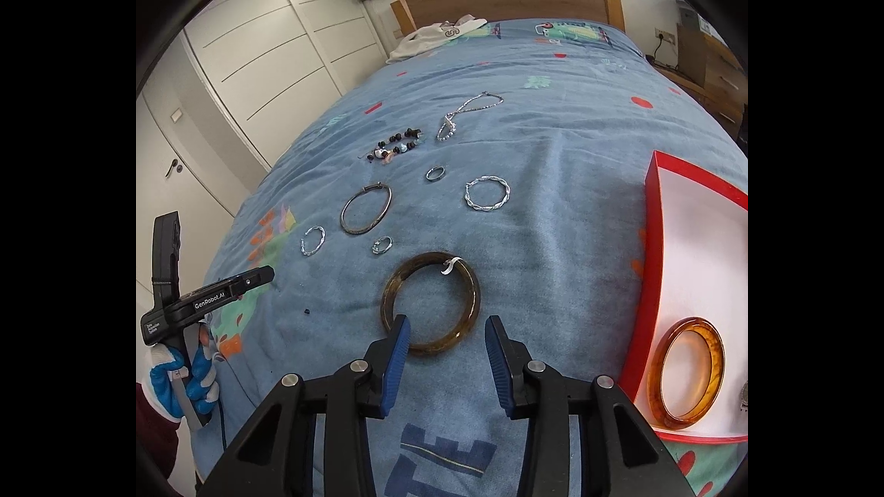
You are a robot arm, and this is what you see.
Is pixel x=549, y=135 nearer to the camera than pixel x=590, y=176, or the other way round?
pixel x=590, y=176
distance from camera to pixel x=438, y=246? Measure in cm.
18.3
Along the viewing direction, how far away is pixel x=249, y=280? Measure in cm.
17.7
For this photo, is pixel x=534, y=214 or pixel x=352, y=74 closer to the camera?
pixel x=534, y=214
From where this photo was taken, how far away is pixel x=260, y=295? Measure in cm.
24.3
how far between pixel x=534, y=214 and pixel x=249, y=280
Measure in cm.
27.4
